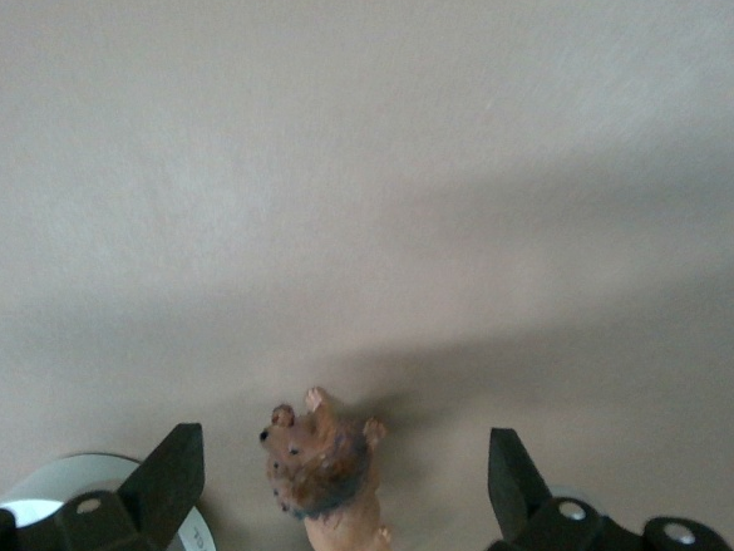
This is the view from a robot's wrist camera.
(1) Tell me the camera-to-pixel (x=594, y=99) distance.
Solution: The camera is 18.8 cm from pixel (x=594, y=99).
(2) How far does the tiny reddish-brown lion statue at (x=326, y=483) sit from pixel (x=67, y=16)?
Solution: I'd say 21.3 cm.
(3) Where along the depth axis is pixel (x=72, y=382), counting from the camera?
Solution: It's 23.6 cm away.
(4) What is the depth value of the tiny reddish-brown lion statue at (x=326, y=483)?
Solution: The depth is 16.3 cm.
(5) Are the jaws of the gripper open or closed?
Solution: Open
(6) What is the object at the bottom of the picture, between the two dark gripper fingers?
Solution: A small brown animal figurine
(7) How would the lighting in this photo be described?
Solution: Dim, with soft shadows
